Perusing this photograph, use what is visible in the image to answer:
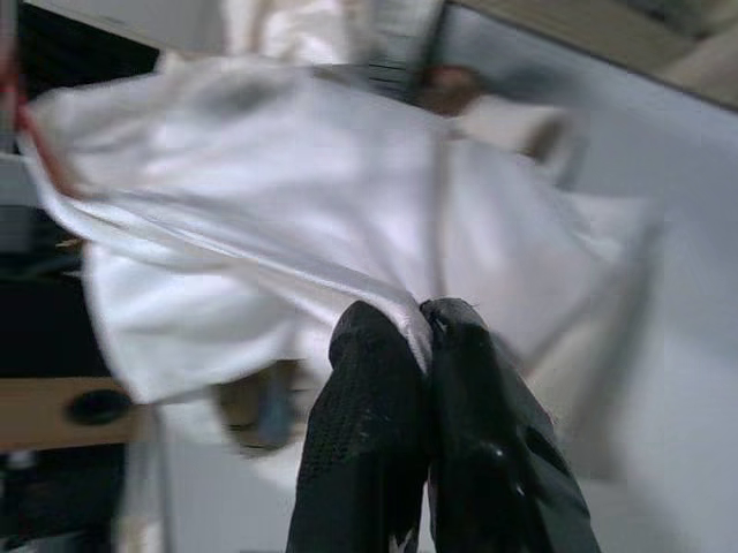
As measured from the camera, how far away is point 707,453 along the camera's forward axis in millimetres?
116

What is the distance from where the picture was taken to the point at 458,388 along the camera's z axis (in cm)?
6.6

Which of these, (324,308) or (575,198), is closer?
(324,308)

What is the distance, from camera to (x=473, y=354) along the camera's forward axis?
7.1 cm

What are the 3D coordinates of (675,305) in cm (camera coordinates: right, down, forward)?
(8.1, 0.8, 12.3)

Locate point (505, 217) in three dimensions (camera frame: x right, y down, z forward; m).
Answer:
(0.037, -0.016, 0.129)

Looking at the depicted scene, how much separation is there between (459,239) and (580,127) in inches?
2.43

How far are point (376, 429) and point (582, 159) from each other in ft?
0.395

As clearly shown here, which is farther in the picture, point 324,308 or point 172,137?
point 172,137

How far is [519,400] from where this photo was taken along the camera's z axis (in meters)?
0.067

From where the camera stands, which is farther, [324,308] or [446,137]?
[446,137]

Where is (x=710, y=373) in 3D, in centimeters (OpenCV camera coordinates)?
(8.6, 2.5, 11.7)

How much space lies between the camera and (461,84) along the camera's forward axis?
0.189 metres

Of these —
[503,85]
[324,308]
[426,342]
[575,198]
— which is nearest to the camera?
[426,342]

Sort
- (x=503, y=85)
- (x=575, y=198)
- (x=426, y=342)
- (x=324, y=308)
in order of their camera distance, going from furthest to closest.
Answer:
(x=503, y=85), (x=575, y=198), (x=324, y=308), (x=426, y=342)

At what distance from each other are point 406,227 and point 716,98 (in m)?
0.090

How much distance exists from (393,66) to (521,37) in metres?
0.064

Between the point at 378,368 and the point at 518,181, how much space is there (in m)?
0.088

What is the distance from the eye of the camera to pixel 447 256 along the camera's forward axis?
0.408 ft

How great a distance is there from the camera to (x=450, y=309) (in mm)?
84

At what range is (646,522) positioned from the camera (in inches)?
4.88

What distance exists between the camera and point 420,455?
2.45 inches
